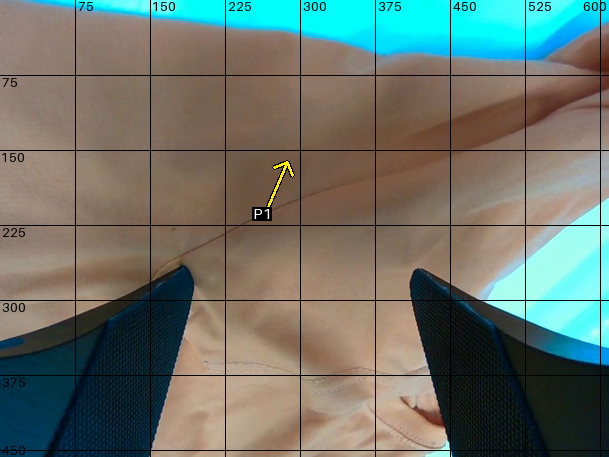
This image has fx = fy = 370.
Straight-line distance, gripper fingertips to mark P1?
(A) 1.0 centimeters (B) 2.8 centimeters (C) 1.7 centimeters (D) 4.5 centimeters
(D)

